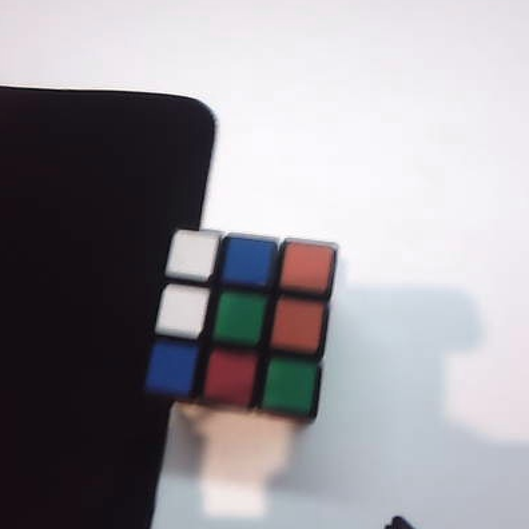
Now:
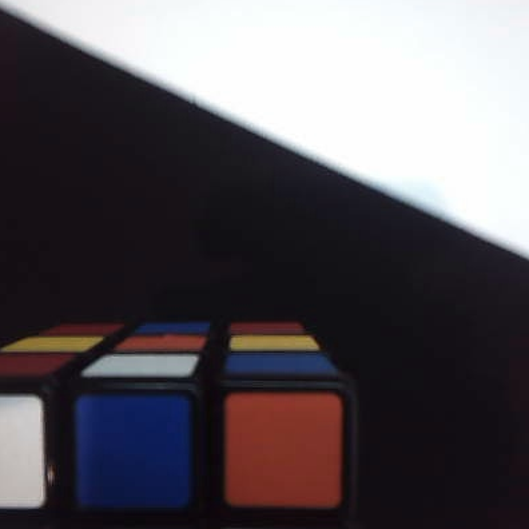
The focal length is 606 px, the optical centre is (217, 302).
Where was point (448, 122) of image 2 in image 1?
out of view
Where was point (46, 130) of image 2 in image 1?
out of view
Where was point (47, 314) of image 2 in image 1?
out of view
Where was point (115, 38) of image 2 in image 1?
out of view
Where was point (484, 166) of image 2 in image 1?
[9, 53]
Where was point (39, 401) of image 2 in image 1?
moved
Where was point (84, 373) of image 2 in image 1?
on the gripper
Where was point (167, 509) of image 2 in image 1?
moved
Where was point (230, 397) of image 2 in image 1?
moved
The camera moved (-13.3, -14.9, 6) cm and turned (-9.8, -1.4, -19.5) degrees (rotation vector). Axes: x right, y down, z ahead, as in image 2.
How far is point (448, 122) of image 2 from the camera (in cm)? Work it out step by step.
Match in image 1: out of view, so can't triangulate
Depth ≈ 21.7 cm
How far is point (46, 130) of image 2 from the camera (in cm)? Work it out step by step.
Match in image 1: out of view, so can't triangulate
Depth ≈ 23.0 cm
